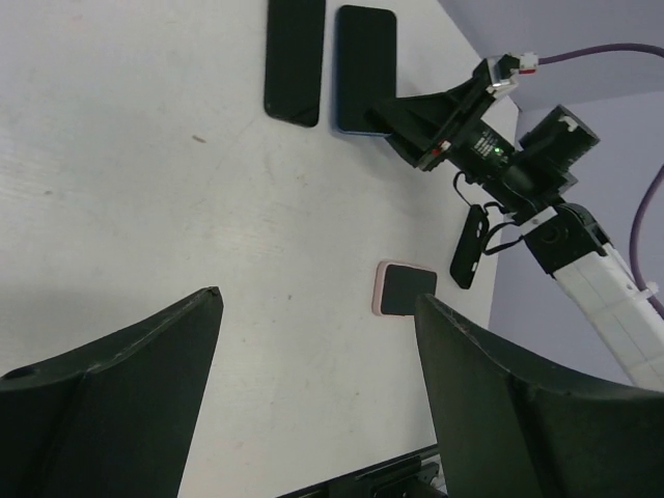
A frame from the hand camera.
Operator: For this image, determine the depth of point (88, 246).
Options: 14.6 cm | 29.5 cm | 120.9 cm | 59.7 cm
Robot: 29.5 cm
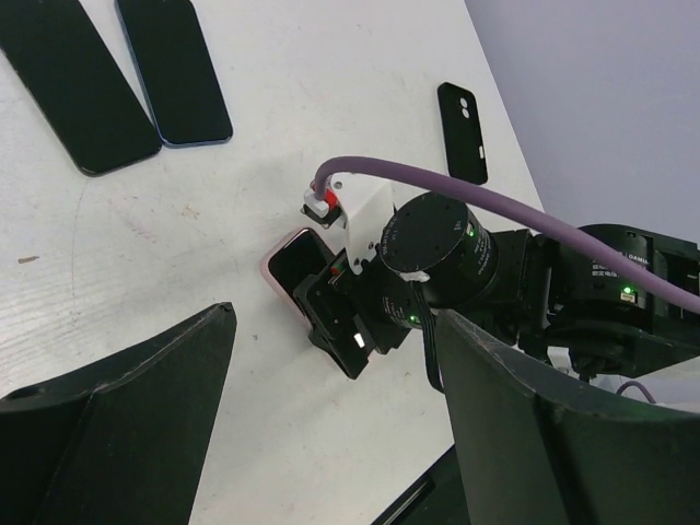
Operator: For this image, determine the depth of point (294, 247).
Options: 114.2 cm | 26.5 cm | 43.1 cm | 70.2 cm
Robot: 43.1 cm
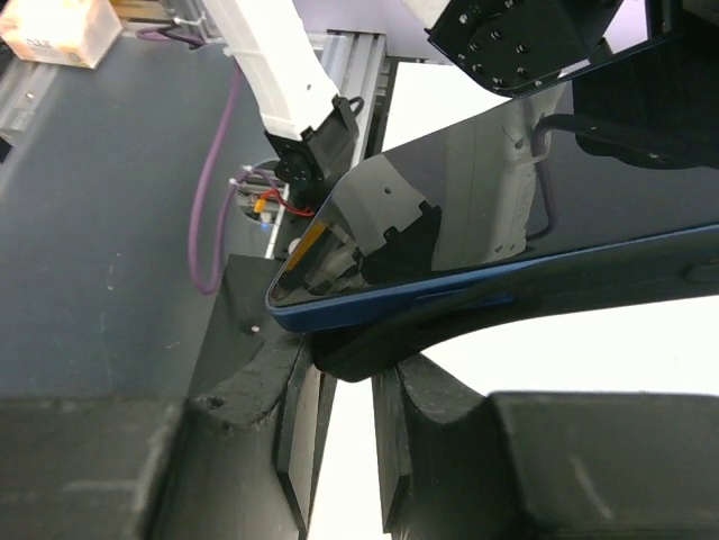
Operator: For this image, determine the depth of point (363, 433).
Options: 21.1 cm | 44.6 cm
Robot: 44.6 cm
